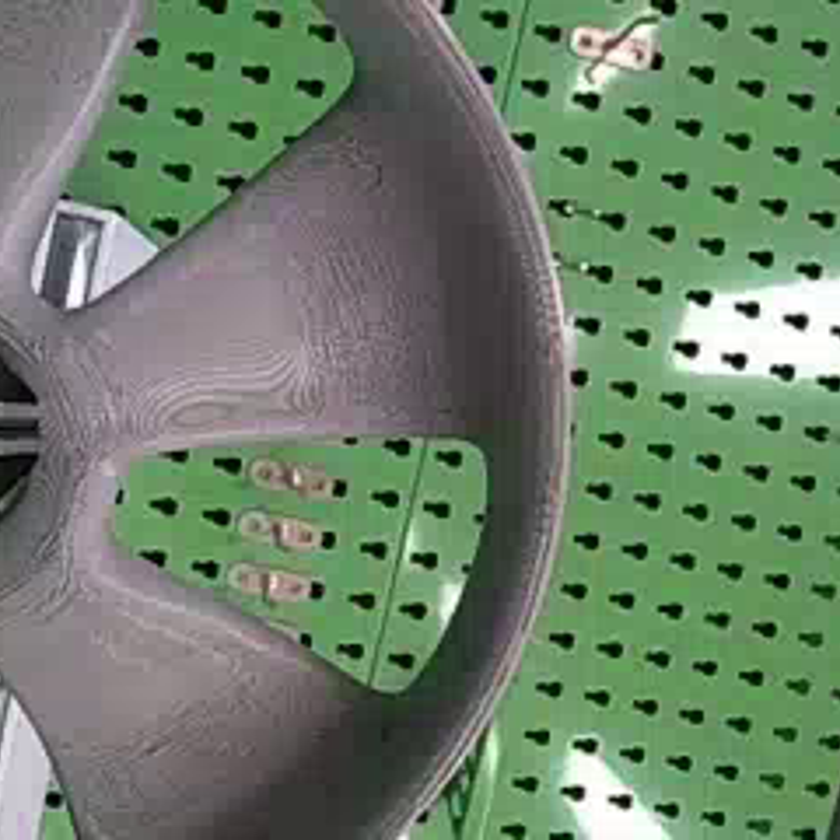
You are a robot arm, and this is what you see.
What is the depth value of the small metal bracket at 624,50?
0.683m.
